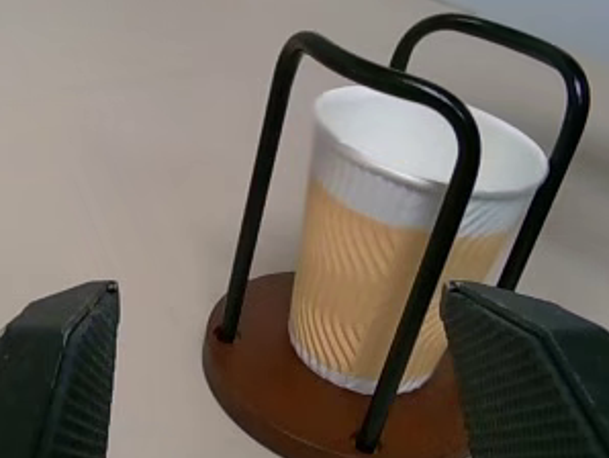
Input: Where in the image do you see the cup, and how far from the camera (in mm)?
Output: column 407, row 254, 241mm
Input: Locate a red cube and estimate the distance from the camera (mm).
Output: Not found.
